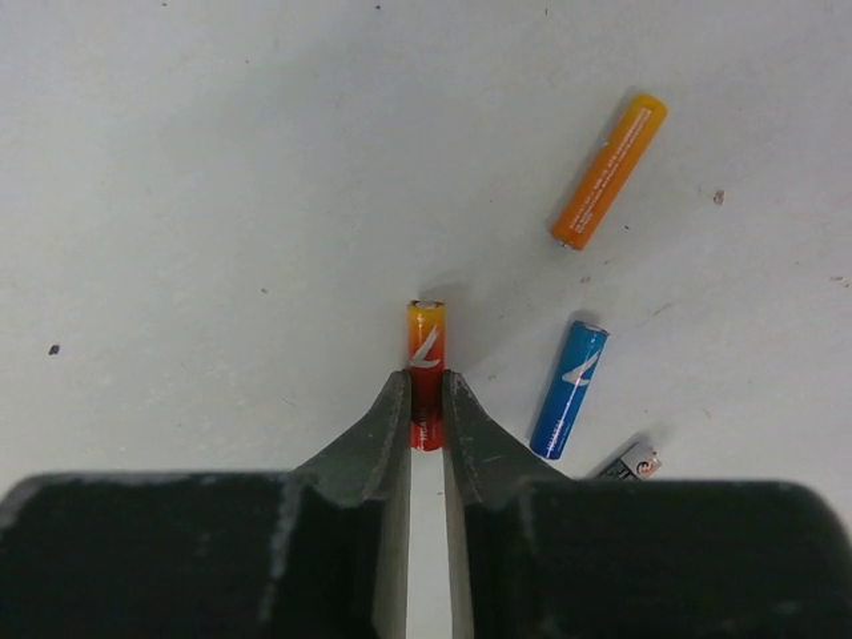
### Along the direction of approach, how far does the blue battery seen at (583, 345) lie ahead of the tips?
about 0.9 centimetres

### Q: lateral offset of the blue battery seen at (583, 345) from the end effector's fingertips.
right: 4.5 centimetres

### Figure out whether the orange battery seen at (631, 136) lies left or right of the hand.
right

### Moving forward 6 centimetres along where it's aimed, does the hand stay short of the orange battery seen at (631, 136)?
nope

